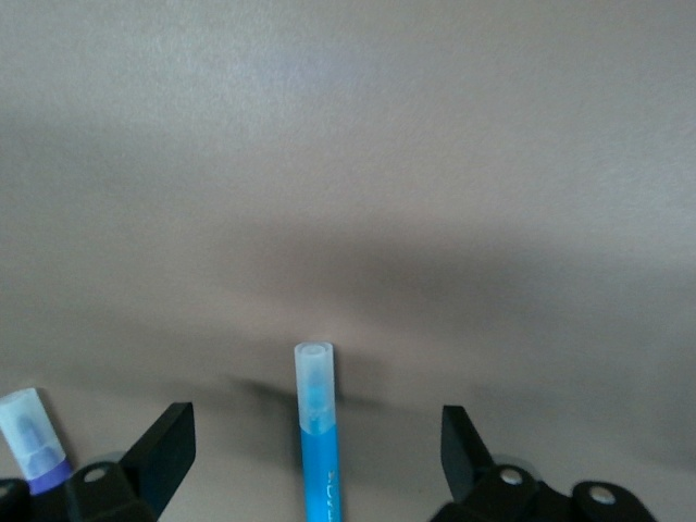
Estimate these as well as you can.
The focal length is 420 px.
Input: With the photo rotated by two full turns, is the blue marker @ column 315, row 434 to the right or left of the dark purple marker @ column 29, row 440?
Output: Right.
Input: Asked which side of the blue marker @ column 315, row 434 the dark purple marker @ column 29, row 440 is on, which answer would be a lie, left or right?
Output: Right.
